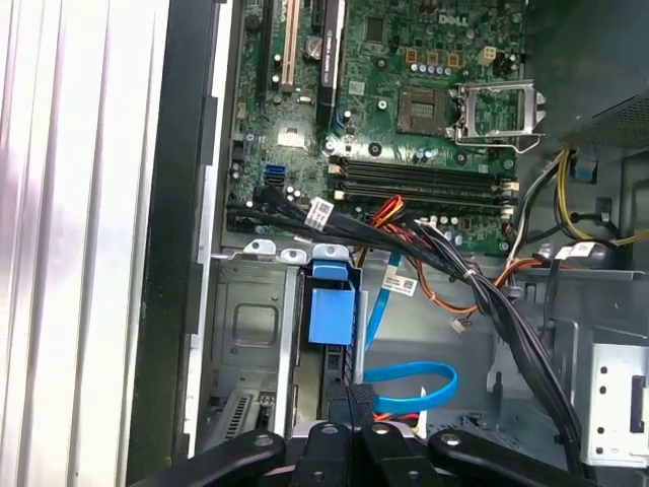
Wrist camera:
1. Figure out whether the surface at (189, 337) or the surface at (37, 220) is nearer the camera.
surface at (189, 337)
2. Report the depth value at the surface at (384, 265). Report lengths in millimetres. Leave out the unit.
351
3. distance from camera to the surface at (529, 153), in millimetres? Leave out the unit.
362
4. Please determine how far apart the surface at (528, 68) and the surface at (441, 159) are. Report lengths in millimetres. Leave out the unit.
116
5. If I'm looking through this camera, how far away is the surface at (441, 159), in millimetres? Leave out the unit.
349
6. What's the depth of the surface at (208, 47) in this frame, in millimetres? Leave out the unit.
179
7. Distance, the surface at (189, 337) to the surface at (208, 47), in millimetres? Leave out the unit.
131
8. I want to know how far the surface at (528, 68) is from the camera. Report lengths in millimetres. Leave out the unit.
355
